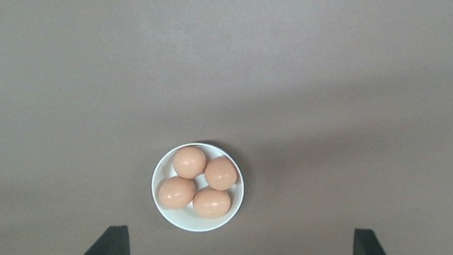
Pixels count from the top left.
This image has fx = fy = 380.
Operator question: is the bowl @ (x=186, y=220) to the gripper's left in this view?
yep

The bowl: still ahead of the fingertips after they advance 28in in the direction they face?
nope

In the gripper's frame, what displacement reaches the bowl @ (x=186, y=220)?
left 3.9in, down 5.5in and forward 12.9in

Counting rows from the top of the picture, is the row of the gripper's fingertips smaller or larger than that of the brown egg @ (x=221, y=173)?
larger

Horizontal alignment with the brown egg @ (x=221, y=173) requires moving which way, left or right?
left

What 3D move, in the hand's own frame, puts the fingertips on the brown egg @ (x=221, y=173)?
left 1.9in, down 2.8in and forward 12.3in

